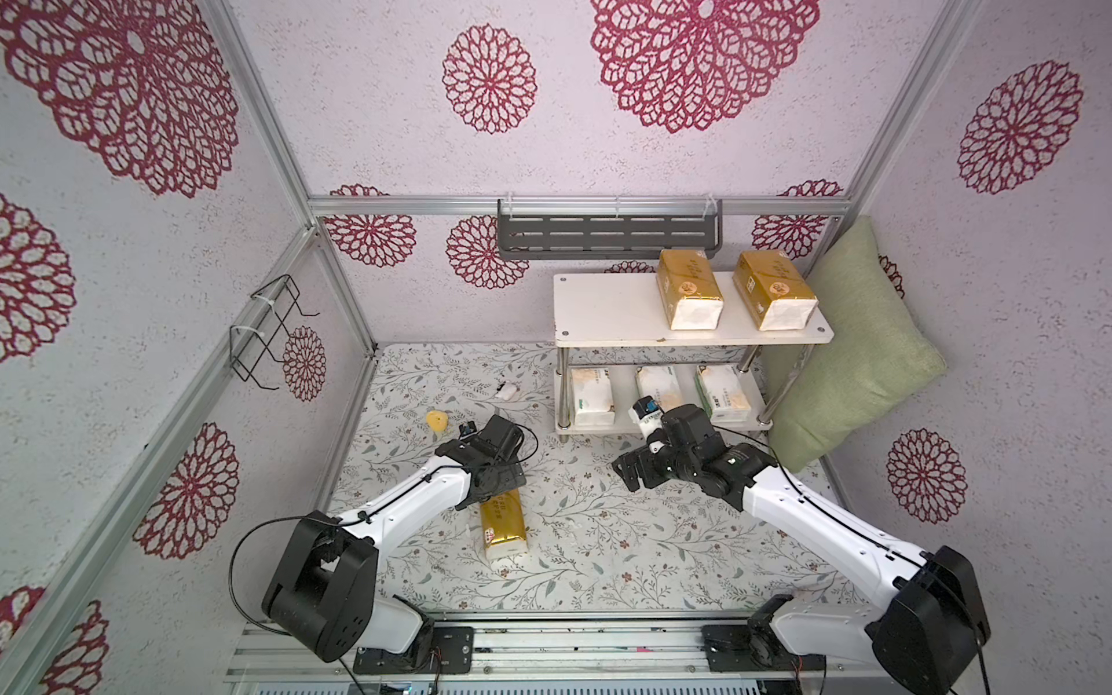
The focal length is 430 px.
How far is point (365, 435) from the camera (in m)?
1.052
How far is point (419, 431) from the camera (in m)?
1.055
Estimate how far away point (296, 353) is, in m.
0.942
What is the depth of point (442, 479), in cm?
56.8
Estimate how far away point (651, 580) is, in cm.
83.3
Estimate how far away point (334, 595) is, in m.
0.424
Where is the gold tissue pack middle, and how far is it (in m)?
(691, 291), 0.727 m
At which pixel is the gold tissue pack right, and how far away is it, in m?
(777, 296), 0.721 m
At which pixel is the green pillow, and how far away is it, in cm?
(880, 352), 74.1 cm
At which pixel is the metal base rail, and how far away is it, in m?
(640, 653), 0.765 m
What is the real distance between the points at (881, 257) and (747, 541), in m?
0.651
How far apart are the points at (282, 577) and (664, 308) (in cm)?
70.6
